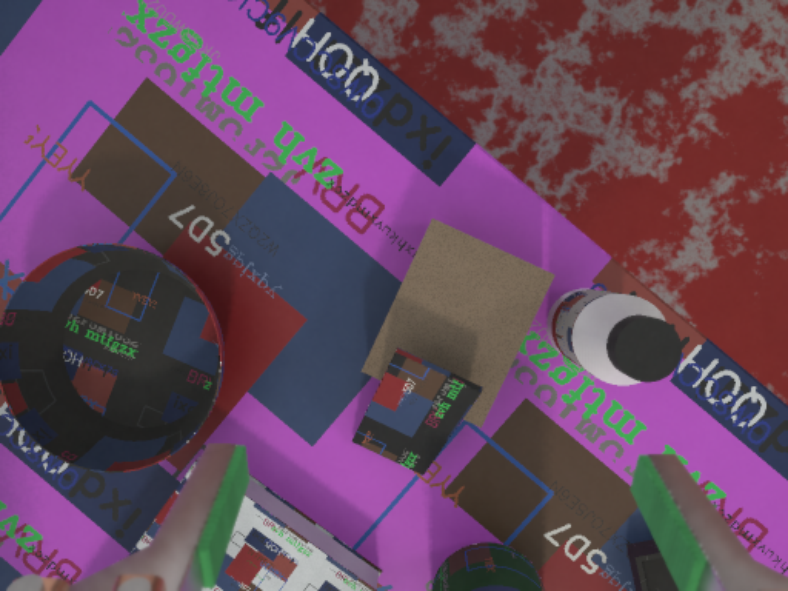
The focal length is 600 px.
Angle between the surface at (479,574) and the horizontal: 90°
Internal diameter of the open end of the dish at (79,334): 136 millimeters
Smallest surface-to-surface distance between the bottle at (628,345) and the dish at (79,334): 199 millimeters
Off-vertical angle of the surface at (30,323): 20°
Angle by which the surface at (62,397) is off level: 64°
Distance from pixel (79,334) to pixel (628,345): 341 millimeters
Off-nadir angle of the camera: 4°
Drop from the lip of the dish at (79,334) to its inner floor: 41 millimeters
